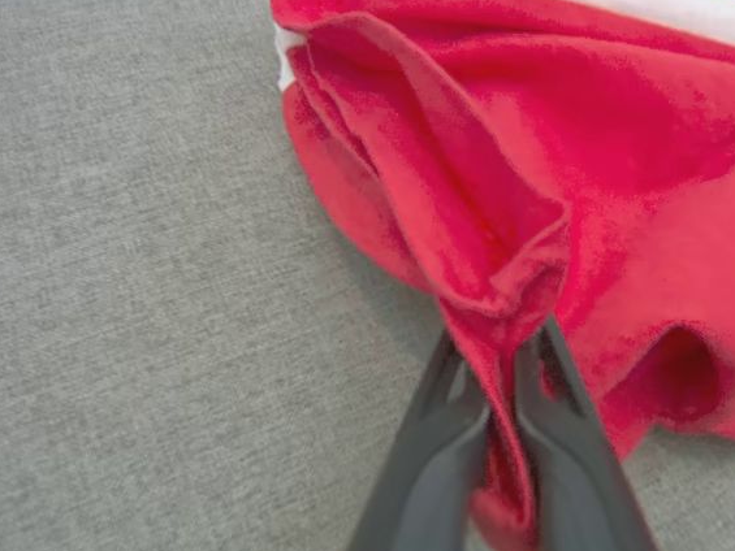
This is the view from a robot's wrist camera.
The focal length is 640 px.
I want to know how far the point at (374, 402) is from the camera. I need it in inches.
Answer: 5.3
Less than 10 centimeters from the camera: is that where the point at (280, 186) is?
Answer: Nope.
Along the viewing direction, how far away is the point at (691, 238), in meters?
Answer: 0.132
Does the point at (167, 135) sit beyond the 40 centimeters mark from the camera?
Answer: Nope.
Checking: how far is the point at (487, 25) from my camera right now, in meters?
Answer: 0.159
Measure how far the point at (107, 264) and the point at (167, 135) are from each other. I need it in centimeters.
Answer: 4.0
